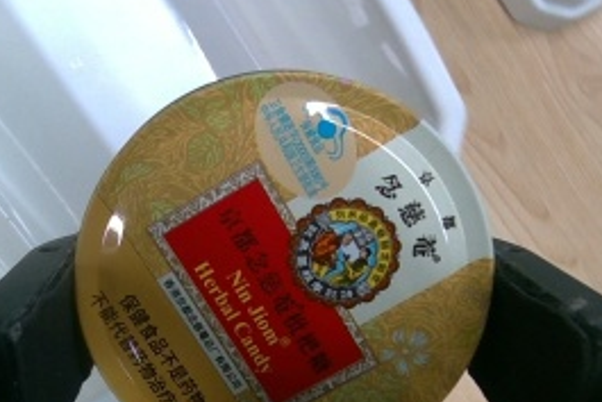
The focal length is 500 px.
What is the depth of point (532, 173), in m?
0.267
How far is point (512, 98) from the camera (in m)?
0.261
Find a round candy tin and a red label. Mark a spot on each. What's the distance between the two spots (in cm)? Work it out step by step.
Round candy tin: pixel (285, 241), depth ≈ 7.3 cm
Red label: pixel (291, 339), depth ≈ 7.6 cm
Difference in the image plane ≈ 1.5 cm
Depth difference = 7.6 - 7.3 = 0.3 cm
Straight-line distance = √(difference in the image plane² + depth difference²) = √(1.5² + 0.3²) = 1.5 cm
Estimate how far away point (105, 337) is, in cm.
7.7
